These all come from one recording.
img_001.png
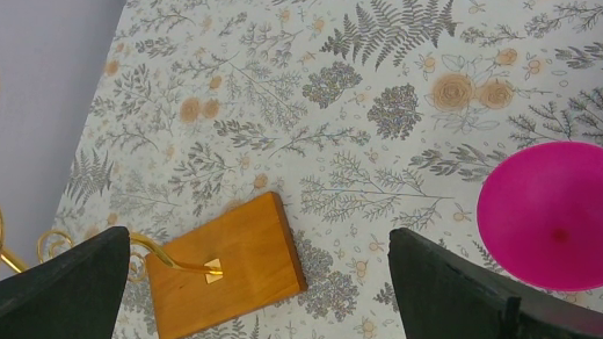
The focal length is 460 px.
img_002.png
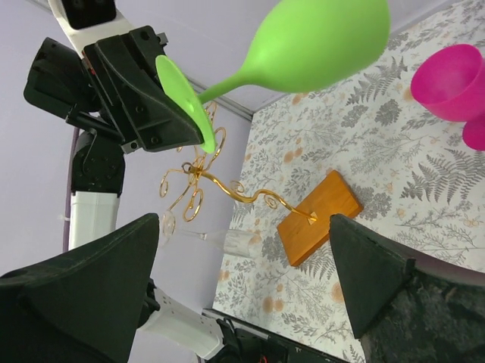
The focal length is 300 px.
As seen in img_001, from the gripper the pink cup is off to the right.
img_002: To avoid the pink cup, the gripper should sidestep left.
